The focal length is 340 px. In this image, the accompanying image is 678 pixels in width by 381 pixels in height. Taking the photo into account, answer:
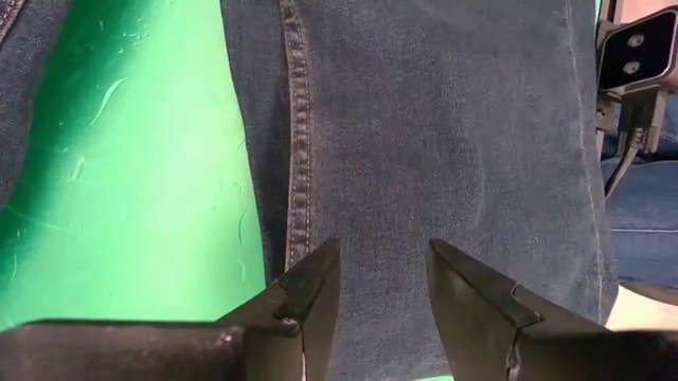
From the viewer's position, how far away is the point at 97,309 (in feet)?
0.613

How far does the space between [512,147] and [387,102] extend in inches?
3.43

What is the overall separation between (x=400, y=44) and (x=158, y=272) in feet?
0.629

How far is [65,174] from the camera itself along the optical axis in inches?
7.21

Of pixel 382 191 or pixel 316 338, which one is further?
pixel 382 191

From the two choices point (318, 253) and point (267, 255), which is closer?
point (318, 253)

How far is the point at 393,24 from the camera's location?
201 millimetres

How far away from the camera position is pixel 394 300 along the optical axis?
0.176m

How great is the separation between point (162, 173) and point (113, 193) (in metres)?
0.028

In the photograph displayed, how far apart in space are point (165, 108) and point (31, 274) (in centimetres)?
11.3

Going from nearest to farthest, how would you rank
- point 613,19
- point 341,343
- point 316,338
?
1. point 316,338
2. point 341,343
3. point 613,19

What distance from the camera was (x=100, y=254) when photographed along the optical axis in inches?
7.37

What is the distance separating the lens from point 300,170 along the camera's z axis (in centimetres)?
17.6

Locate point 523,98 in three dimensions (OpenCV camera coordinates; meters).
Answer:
(0.118, -0.062, 0.221)

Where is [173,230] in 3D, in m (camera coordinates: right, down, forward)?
(-0.097, 0.021, 0.196)

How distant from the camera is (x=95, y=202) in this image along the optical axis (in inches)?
7.35

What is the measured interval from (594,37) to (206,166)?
0.284 meters

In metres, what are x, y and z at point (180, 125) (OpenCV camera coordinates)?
(-0.093, -0.040, 0.197)

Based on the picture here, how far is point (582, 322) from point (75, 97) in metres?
0.237

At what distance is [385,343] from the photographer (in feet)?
0.577

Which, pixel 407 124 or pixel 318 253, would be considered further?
pixel 407 124

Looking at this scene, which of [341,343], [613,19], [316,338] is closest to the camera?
[316,338]

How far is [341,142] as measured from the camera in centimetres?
18.4
